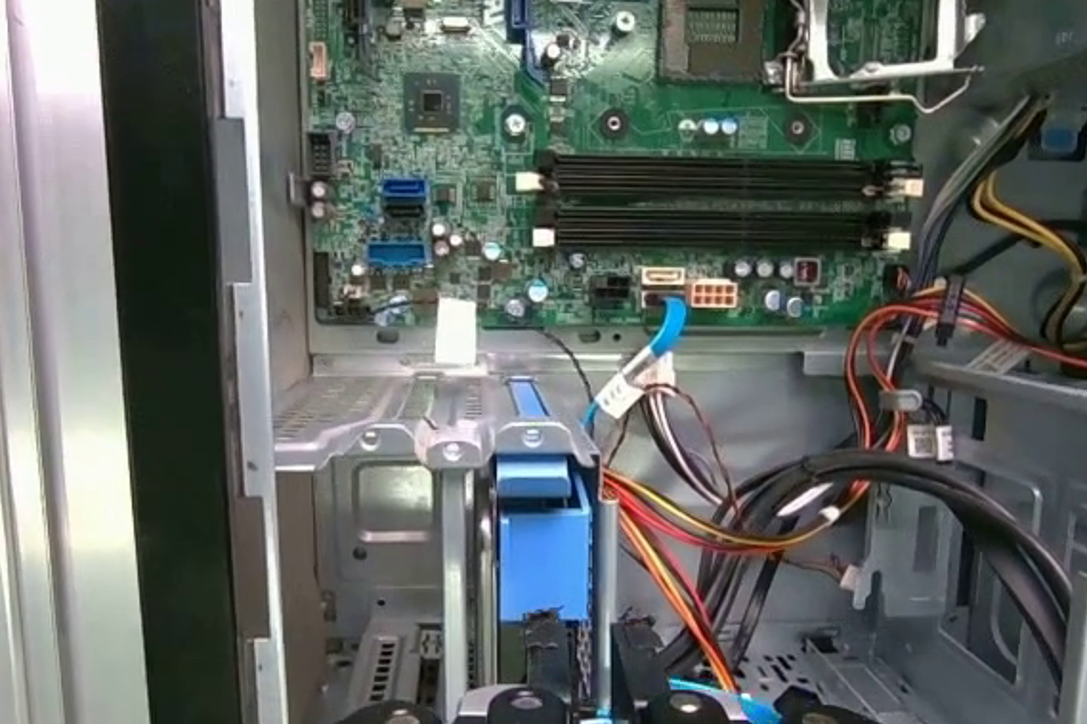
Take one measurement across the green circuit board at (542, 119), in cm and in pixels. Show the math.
Physical size ≈ 24.8 cm
Edge pixels: (306, 119), (912, 119)
Size in the image = 912 − 306 = 606 px
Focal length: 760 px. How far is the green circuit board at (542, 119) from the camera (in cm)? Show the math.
Depth = focal length × physical size ÷ size in the image = 760 × 24.8 ÷ 606 = 31.1 cm
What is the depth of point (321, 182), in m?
0.290
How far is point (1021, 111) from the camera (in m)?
0.302
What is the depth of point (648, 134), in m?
0.307
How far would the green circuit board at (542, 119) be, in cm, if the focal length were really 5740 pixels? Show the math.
Depth = focal length × physical size ÷ size in the image = 5740 × 24.8 ÷ 606 = 234.9 cm
